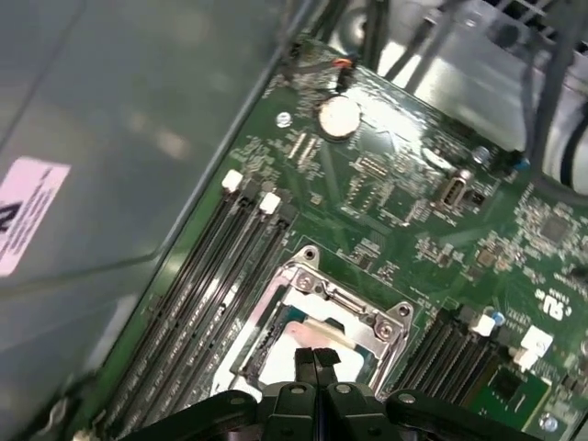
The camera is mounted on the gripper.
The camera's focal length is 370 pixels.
### Is the camera more than 8.1 cm away from pixel 305,274? Return JSON.
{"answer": true}

### How far is pixel 131,152 from me, looking through this camera (cm)? Return JSON.
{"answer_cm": 10.8}

### Between the cpu cover at 354,307 and pixel 333,256, what's the distance (cm)? Return JSON.
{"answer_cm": 2.7}

### Measure how far pixel 149,107 and pixel 131,152 are from each other. Report lengths in cm. Return JSON.
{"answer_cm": 1.5}

### So how far away from us is the cpu cover at 354,307 in this picture (cm)? Return JSON.
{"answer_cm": 18.1}

### Would you say pixel 149,107 lies more than 20 cm from where the camera is? Return JSON.
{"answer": false}

